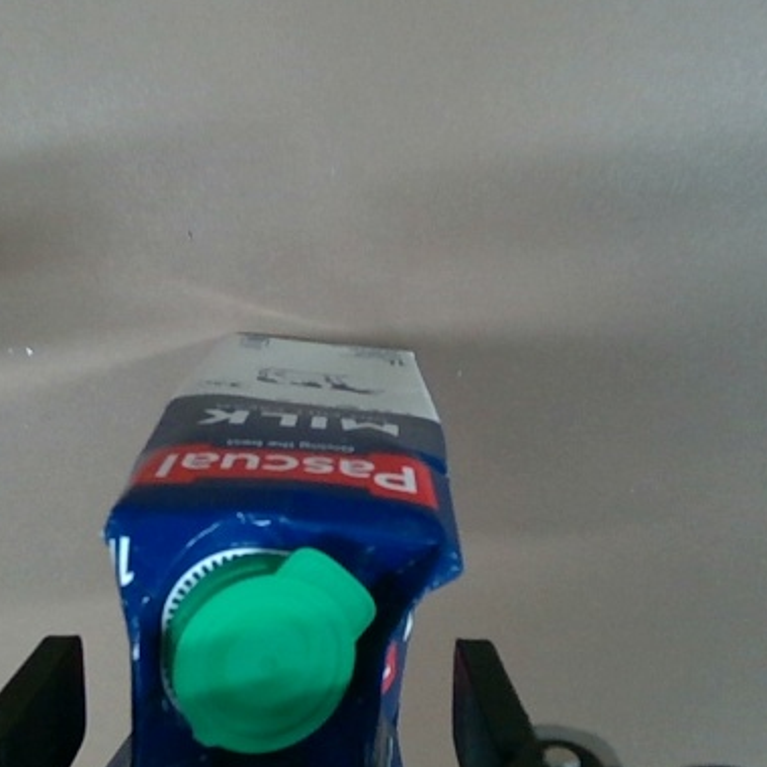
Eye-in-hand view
Question: how far to the carton located at 292,517 from the fingertips
Roughly is fine.
Answer: 59 millimeters

